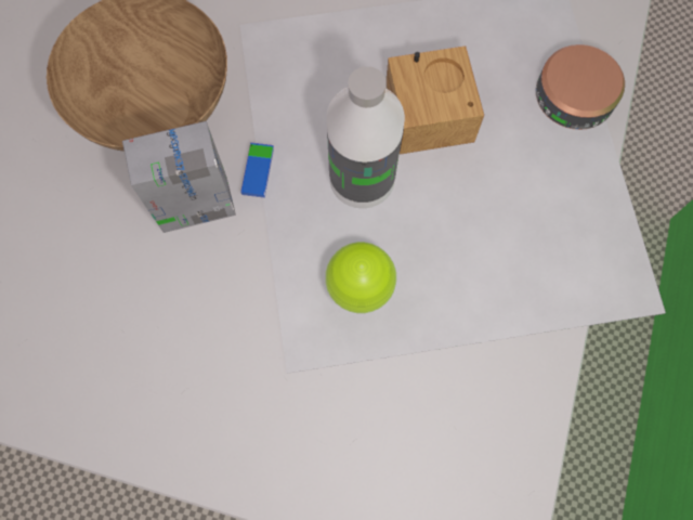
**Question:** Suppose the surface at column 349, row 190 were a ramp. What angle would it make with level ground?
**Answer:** 90 degrees.

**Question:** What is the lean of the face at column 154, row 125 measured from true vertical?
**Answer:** 90 degrees.

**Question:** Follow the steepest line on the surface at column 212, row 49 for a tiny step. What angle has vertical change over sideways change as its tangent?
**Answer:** 62 degrees.

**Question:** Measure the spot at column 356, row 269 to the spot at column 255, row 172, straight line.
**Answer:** 7 inches.

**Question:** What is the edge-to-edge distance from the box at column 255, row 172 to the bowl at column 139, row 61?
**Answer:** 2 inches.

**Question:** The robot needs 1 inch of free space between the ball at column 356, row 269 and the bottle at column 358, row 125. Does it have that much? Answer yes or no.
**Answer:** Yes.

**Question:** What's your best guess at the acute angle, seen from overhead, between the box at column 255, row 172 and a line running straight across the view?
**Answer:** 82 degrees.

